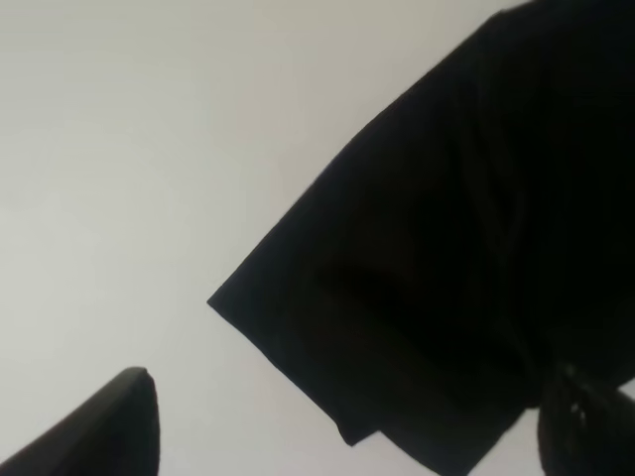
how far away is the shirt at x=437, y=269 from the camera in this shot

about 255 millimetres

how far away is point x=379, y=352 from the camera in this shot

about 264 millimetres

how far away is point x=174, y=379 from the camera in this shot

about 282 millimetres

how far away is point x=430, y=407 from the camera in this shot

about 267 millimetres

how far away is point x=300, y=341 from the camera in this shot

about 265 millimetres

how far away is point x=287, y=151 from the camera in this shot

about 251 millimetres

